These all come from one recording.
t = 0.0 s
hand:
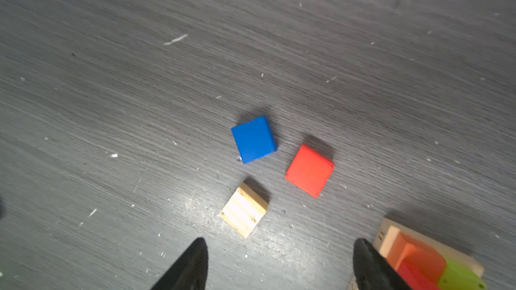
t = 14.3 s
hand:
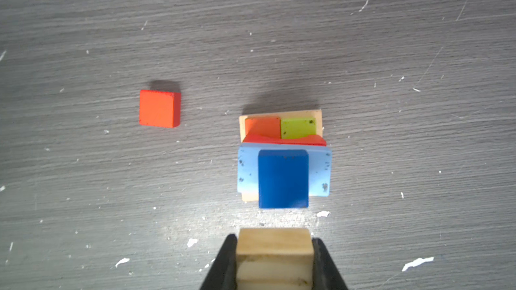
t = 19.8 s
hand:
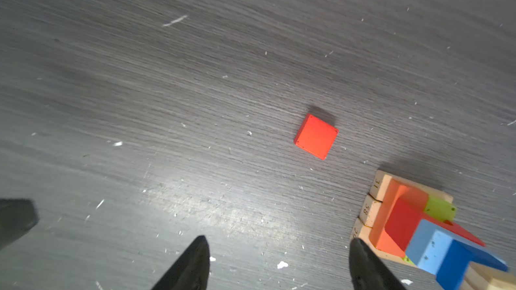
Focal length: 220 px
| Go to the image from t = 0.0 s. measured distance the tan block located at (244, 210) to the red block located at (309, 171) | 0.063 meters |
